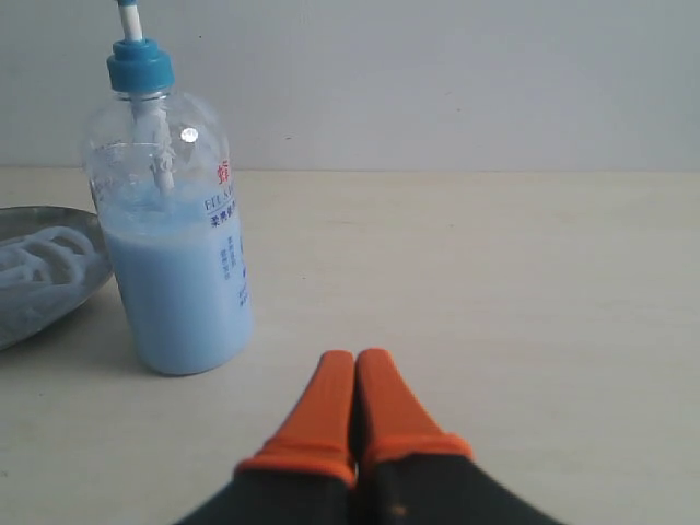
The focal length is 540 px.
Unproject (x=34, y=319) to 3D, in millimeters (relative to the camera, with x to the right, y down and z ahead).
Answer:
(-253, 63, 440)

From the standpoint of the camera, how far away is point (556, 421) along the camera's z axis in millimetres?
346

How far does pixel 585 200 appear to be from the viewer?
0.607m

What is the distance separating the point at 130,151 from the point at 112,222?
0.047 meters

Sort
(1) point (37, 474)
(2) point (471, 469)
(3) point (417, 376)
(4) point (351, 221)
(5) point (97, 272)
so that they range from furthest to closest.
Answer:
1. (4) point (351, 221)
2. (5) point (97, 272)
3. (3) point (417, 376)
4. (1) point (37, 474)
5. (2) point (471, 469)

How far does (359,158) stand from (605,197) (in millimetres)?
290

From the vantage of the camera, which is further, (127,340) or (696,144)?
(696,144)

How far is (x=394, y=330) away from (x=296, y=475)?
35.6 centimetres

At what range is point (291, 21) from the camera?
600 millimetres

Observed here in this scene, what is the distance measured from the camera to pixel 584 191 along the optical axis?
24.63 inches

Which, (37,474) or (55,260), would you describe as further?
(55,260)

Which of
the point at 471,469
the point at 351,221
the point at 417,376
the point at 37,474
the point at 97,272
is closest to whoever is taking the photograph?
the point at 471,469

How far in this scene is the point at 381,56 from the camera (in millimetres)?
612

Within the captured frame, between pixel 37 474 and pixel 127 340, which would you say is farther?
pixel 127 340

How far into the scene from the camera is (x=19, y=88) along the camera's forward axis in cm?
66.3

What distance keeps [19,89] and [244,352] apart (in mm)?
494

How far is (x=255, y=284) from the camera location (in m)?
0.480

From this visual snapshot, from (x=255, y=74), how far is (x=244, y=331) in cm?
35.0

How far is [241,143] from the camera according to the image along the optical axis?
2.235 ft

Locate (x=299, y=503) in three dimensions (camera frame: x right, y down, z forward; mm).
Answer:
(-6, 31, 64)

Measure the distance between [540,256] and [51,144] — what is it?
0.609 metres

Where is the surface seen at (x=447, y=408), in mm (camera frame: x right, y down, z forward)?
(66, 110, 356)

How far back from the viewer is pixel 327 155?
2.234ft
